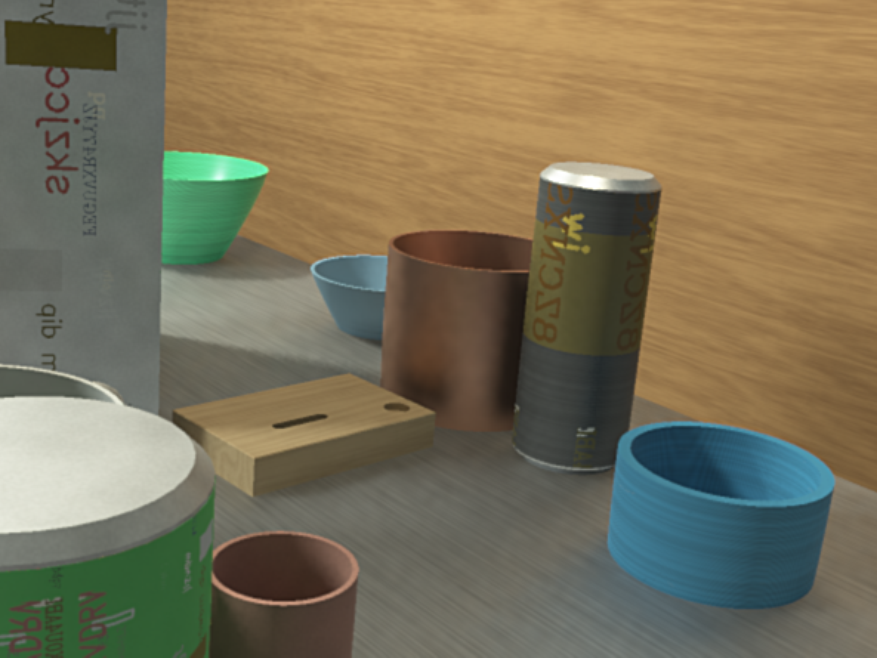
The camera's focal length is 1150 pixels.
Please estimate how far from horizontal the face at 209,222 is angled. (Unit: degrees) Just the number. 64
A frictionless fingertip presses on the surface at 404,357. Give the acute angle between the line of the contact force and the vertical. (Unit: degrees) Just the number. 89
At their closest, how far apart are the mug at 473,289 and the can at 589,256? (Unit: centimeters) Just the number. 0.8
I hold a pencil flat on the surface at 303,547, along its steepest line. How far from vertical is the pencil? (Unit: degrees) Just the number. 0
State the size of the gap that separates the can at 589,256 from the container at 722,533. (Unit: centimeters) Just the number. 3.6
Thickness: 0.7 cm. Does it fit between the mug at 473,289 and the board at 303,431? yes
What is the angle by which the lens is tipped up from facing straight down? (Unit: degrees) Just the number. 74
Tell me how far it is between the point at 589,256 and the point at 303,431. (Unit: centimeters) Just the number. 14.3
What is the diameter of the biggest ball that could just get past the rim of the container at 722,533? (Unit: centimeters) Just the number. 7.1
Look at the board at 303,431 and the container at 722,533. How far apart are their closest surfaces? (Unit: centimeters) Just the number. 10.1
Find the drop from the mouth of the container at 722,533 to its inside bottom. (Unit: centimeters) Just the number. 3.8
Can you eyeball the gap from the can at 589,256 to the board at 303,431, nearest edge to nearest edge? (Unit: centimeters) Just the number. 3.7
